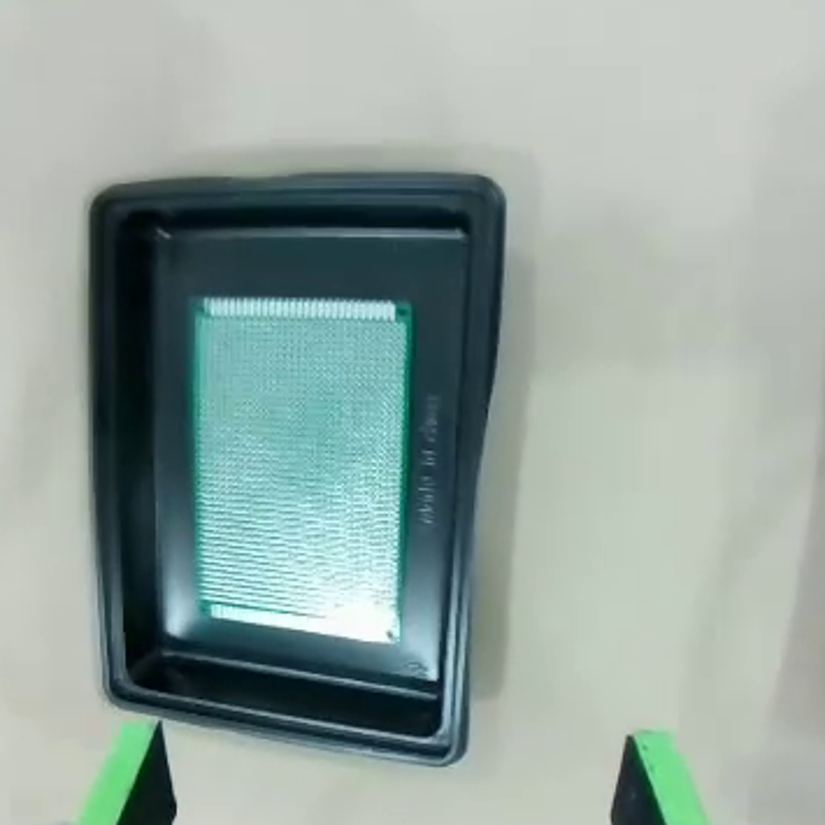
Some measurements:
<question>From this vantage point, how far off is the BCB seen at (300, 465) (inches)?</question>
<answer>11.5 inches</answer>
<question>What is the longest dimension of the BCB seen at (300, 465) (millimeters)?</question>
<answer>120 millimeters</answer>
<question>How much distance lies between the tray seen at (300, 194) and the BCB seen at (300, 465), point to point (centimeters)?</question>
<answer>9.5 centimeters</answer>
